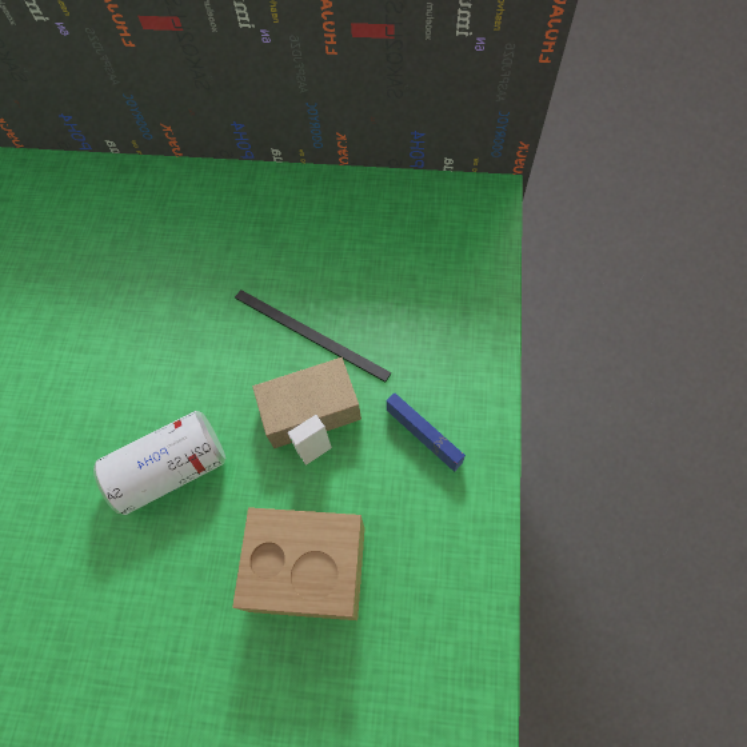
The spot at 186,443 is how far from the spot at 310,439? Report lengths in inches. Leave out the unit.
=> 5.1
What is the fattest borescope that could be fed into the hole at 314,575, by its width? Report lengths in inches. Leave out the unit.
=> 1.7
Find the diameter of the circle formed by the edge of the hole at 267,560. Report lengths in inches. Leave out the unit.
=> 1.3
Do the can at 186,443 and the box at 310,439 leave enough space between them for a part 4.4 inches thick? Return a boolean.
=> False
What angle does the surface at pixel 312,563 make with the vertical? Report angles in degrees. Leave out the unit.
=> 90
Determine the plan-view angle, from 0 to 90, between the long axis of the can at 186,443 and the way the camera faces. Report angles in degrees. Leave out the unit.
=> 66
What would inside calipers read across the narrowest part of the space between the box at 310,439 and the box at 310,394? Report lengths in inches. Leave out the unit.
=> 0.2
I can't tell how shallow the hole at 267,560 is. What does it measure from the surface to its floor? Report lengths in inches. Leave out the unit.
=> 0.3
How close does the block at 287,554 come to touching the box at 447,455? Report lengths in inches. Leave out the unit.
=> 4.5
